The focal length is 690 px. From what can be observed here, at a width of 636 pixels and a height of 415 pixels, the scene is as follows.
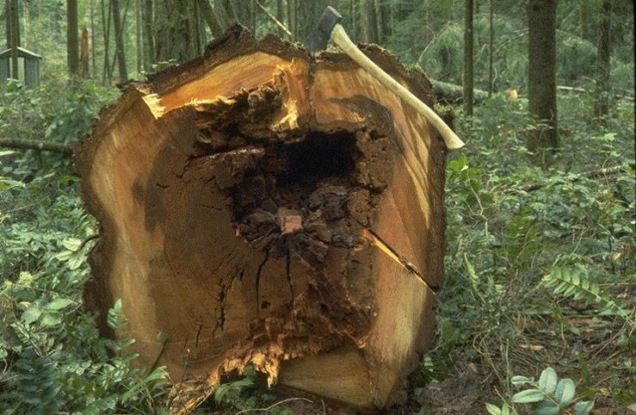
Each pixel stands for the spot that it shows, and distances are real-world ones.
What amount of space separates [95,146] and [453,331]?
5.67ft

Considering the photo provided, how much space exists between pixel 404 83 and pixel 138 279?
142 cm

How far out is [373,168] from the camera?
2.80m

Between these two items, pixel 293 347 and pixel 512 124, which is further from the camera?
pixel 512 124

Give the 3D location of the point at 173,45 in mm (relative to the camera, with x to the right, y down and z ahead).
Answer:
(-1232, -1382, 5906)

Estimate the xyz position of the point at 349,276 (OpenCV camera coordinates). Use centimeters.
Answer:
(12, 27, 267)

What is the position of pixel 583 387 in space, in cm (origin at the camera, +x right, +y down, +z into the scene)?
(105, 72, 275)

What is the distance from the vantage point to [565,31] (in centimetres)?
1234

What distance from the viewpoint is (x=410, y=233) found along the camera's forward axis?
2863 mm

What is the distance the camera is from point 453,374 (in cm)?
293

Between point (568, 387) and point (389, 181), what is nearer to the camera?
point (568, 387)

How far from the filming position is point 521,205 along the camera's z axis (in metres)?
4.39

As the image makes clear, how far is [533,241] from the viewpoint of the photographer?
3330mm

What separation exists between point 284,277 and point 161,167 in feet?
2.17

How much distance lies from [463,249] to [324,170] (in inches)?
36.5

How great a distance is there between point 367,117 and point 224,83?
595 mm

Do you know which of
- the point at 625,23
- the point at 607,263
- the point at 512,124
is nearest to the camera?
the point at 607,263

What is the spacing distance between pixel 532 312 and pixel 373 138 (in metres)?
1.15

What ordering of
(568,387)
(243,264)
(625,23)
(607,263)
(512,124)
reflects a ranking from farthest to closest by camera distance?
(625,23)
(512,124)
(607,263)
(243,264)
(568,387)

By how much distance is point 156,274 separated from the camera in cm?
288

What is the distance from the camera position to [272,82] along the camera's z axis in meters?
2.67

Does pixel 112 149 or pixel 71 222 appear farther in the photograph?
pixel 71 222

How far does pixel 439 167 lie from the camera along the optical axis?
10.1ft
